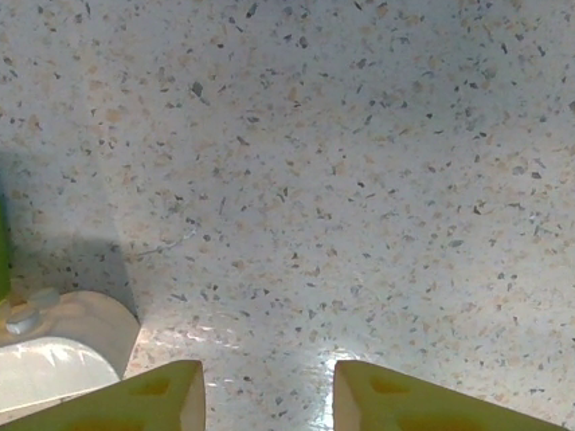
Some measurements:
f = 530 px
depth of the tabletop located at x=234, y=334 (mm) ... 180
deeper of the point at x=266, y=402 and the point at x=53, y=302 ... point at x=266, y=402
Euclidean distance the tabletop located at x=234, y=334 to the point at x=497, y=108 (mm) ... 114
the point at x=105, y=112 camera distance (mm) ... 157
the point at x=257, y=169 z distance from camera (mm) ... 166
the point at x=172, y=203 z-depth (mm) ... 166
